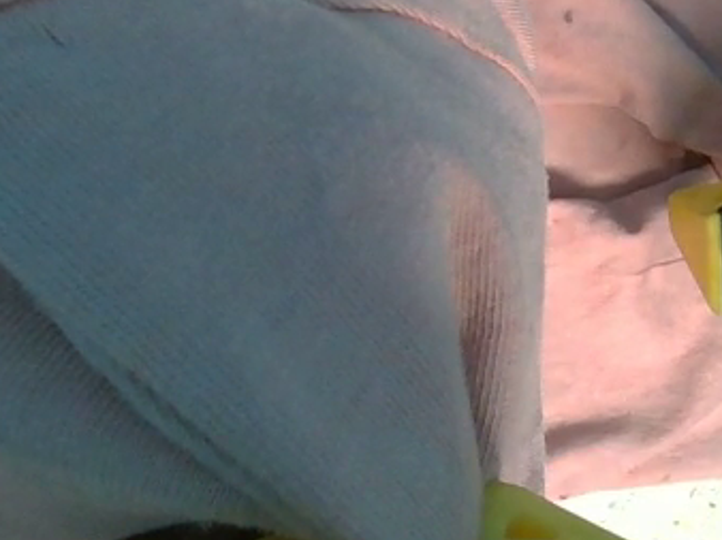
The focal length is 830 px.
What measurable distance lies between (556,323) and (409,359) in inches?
8.59

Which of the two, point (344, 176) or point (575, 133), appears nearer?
point (344, 176)

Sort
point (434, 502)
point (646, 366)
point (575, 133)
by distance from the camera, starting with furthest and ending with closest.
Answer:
point (646, 366), point (575, 133), point (434, 502)

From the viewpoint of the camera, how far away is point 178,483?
0.237 ft

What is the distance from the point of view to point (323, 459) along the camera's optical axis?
2.72 inches

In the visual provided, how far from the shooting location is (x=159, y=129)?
0.079m

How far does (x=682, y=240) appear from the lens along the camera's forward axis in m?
0.250

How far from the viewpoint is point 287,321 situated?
2.92 inches

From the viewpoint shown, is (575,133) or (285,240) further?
(575,133)

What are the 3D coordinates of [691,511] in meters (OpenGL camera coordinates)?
(0.130, -0.095, -0.322)

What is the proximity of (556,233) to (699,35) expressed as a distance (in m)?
0.089

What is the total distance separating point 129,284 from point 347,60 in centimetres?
3.5

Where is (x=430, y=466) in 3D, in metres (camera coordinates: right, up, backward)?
(0.006, -0.017, -0.073)

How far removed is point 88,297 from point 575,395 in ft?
0.823

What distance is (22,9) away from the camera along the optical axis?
81mm

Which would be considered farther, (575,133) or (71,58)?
(575,133)

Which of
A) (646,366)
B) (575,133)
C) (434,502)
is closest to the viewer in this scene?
(434,502)

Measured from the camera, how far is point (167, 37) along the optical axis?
8.4 centimetres

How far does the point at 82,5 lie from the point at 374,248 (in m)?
0.038

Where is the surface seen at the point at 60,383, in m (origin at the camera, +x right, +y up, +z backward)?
(-0.026, -0.010, -0.075)

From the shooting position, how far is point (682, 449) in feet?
1.014

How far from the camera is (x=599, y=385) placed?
0.978ft

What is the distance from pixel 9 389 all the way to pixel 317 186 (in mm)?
33
